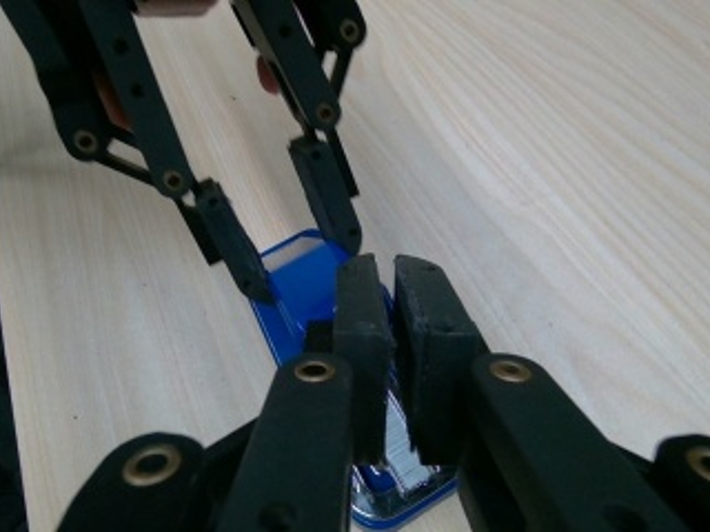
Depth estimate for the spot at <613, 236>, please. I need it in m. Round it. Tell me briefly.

About 0.24m.

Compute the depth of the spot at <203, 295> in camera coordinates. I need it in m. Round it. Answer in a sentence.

It's 0.24m away.

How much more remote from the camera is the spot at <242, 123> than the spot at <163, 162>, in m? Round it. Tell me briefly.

Something like 0.17m.

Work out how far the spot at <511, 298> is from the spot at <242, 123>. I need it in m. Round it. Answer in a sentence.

I get 0.19m.

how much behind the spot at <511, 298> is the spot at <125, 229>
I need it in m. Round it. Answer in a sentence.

The spot at <125, 229> sits 0.04m further back.

